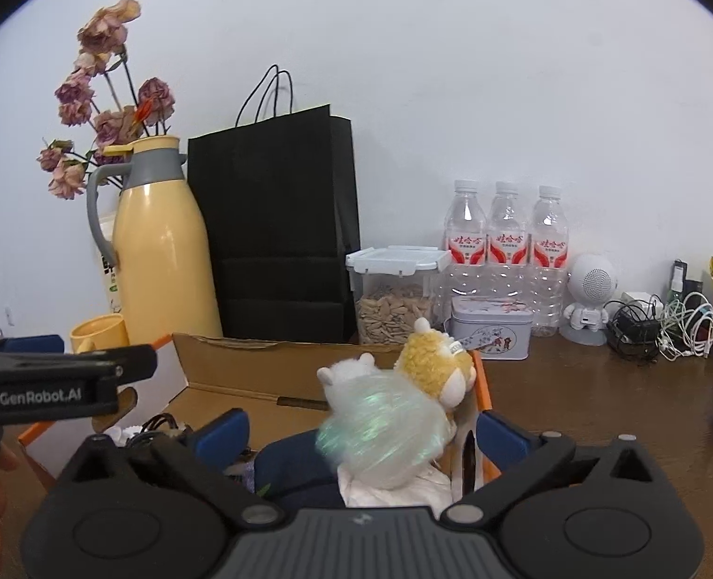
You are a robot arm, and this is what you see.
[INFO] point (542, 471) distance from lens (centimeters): 6.2
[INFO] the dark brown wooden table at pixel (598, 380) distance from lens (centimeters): 34.1
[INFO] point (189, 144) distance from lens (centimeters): 48.3
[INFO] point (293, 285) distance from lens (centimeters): 48.4
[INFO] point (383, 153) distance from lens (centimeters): 52.1
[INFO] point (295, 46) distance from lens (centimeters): 49.8
